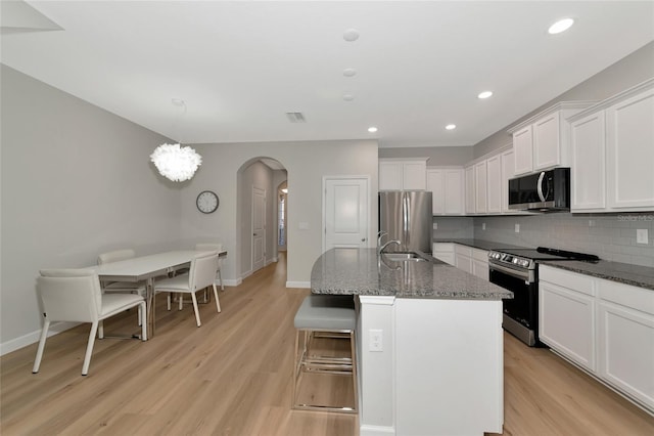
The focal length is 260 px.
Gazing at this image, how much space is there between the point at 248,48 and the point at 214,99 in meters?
1.22

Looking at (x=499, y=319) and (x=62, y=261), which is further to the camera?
(x=62, y=261)

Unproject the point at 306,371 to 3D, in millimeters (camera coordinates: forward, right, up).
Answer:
(2217, -180, -1311)

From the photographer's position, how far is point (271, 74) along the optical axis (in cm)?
262

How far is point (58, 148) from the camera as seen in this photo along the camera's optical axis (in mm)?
2951

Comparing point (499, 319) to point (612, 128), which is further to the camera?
point (612, 128)

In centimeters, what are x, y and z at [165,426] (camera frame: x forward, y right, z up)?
(165, -104, -133)

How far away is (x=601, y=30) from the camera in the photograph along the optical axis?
199 cm

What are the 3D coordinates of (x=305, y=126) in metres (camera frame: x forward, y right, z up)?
(4.11, -0.35, 1.46)

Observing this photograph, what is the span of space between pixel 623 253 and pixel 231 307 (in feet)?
14.7

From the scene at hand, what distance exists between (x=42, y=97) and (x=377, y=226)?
470cm

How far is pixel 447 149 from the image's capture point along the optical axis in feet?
17.2

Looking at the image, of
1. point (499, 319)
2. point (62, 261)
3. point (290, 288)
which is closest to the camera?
point (499, 319)

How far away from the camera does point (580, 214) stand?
2.80 m

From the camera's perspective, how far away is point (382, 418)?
4.94ft

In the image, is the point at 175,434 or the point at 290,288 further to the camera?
the point at 290,288

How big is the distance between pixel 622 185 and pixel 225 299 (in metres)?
4.84

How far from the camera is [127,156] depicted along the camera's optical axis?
3.90 meters

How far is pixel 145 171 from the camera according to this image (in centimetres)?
425

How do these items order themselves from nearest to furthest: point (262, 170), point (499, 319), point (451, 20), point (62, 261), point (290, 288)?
point (499, 319) < point (451, 20) < point (62, 261) < point (290, 288) < point (262, 170)

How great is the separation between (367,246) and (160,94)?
376 cm

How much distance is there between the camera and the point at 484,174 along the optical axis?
4.23m

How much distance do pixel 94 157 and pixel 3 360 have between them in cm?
234
